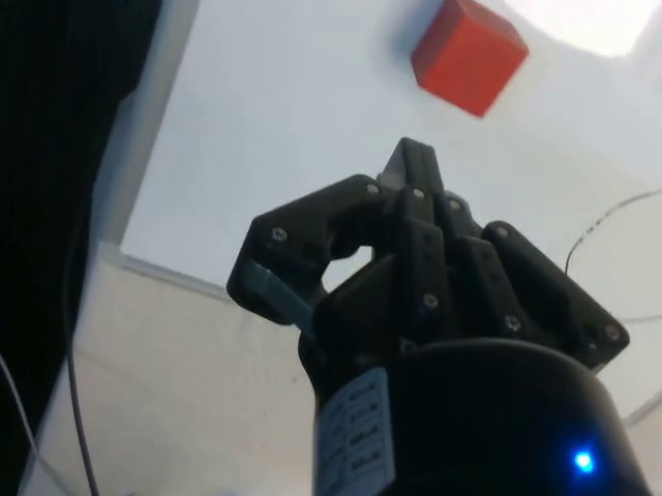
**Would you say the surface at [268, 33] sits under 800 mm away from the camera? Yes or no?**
yes

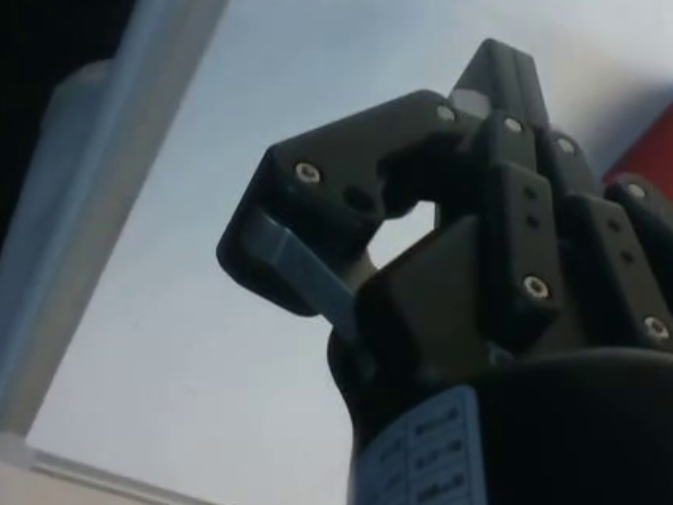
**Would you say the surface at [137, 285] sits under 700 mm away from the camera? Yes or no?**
yes

